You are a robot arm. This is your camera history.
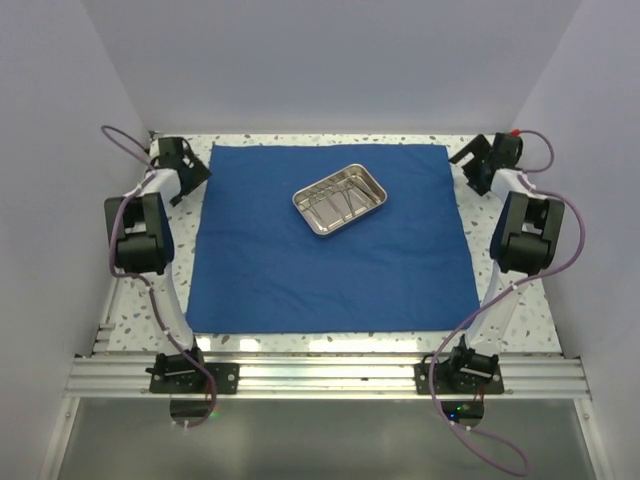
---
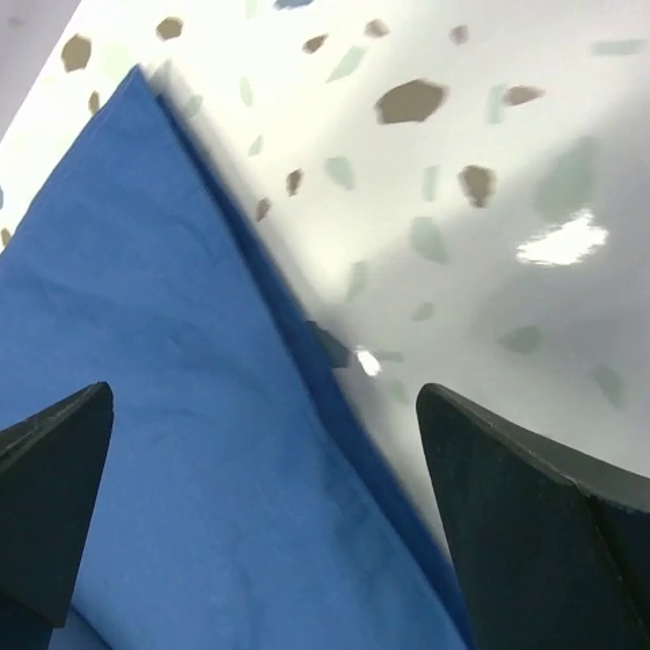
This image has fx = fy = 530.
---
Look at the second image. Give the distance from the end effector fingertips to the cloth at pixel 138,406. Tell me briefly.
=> Roughly 11.2 centimeters.
